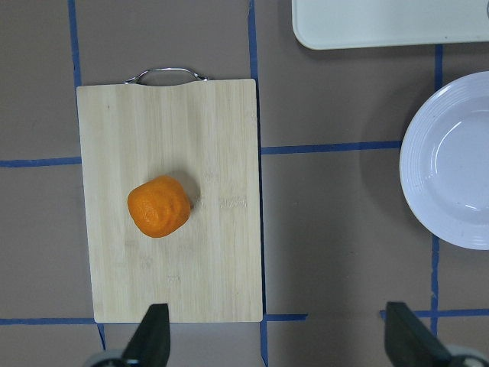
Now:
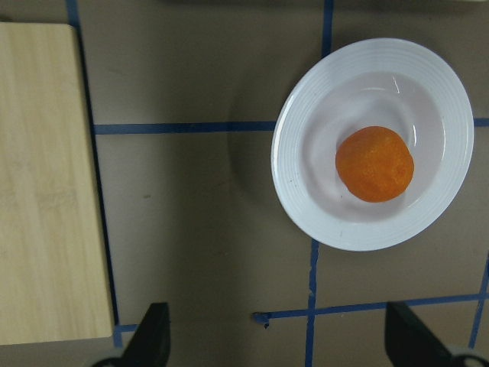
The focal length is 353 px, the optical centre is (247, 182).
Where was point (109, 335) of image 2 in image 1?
[259, 320]
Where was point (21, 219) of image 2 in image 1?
[205, 217]
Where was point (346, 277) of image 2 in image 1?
[466, 281]
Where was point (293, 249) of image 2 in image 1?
[416, 251]
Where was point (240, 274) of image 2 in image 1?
[369, 273]
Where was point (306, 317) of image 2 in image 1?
[429, 318]
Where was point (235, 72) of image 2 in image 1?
[366, 104]
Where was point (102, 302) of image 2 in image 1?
[257, 289]
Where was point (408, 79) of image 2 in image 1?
out of view
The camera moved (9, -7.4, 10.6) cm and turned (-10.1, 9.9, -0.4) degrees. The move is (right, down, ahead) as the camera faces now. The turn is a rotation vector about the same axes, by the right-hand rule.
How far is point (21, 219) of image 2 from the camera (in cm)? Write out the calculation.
Same point in image 1: (205, 217)
Lens distortion: small
With the camera's turn undone = (205, 217) rotated by (10.1, -9.9, 0.4) degrees = (141, 154)
Shift in x = 141 - 21 = 120 px
Pixels from centre = 141 - 247 = -106 px
Depth = (focal length * move right - pixels from centre * move ahead) / shift = (353 * 9 - (-106) * 10.6) / 120 = (3177 - (-1123.6)) / 120 = 4300.6 / 120 = 35.8 cm
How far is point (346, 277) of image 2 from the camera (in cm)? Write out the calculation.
Same point in image 1: (466, 281)
Lens distortion: small
With the camera's turn undone = (466, 281) rotated by (10.1, -9.9, 0.4) degrees = (383, 212)
Shift in y = 212 - 277 = -65 px
Pixels from centre = 212 - 182 = 30 px
Depth = (focal length * move down - pixels from centre * move ahead) / shift = (353 * (-7.4) - 30 * 10.6) / (-65) = (-2612.2 - 318) / (-65) = -2930.2 / (-65) = 45.1 cm
